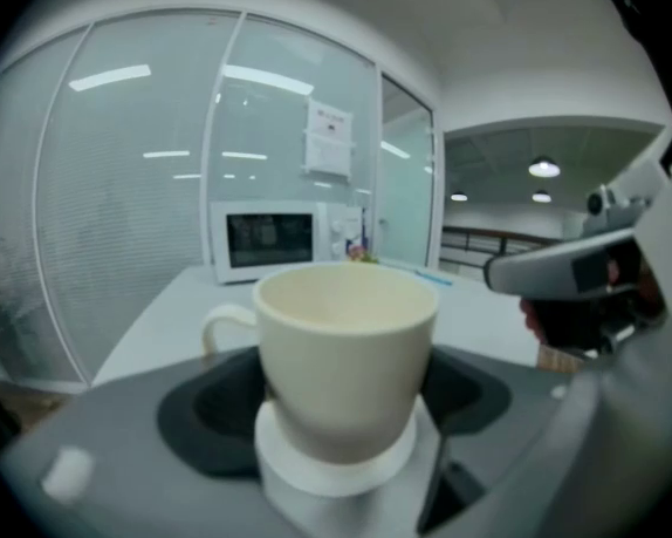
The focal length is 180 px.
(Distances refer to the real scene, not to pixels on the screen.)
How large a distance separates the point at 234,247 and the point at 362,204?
3.046 ft

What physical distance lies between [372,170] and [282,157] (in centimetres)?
64.7

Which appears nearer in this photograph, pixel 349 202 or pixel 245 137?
pixel 245 137

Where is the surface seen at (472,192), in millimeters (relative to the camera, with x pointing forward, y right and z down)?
(4191, 4060, -2250)

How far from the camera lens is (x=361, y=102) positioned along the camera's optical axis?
0.958m

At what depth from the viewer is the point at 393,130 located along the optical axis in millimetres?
1560

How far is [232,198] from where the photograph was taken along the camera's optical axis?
0.764 m

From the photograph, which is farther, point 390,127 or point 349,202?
point 390,127

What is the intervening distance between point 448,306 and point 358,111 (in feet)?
4.356

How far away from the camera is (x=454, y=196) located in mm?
4590

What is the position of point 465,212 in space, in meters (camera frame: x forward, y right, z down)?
(4.516, 3.959, -1.703)

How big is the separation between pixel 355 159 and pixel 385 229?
1248mm

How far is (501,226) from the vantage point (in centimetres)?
371.9

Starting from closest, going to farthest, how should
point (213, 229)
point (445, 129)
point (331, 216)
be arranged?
point (213, 229) → point (331, 216) → point (445, 129)

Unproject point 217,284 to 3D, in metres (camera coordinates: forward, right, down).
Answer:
(0.515, -0.385, 0.052)

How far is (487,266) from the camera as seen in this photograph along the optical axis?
0.312 feet

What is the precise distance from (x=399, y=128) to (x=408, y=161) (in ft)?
1.244

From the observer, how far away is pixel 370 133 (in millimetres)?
1061

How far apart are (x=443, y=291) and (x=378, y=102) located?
1.435 meters

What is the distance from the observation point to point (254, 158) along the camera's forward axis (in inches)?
30.04

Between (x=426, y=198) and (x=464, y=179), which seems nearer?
(x=426, y=198)

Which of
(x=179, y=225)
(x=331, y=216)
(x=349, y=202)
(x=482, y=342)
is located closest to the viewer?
(x=482, y=342)

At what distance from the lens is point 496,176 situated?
3497mm
